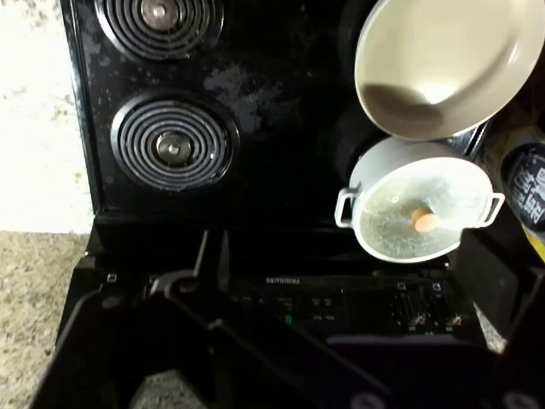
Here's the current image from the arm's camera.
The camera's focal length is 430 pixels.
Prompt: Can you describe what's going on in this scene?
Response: The camera looks down on a black electric stove with coil burners, next to a speckled light countertop. On the right are a cream-colored open pan and a white pot with two handles, a clear lid and a light brown knob. Dark gripper parts fill the bottom of the view, partly covering the stove's control panel.

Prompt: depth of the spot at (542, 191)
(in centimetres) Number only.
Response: 75.0

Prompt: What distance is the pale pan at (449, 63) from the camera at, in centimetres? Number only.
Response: 73.4

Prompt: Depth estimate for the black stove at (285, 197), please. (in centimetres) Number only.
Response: 89.3

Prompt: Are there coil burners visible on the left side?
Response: Yes, two of them.

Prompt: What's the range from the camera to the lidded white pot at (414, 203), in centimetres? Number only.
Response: 78.7

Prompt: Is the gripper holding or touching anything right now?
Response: The gripper doesn't appear to be holding anything.

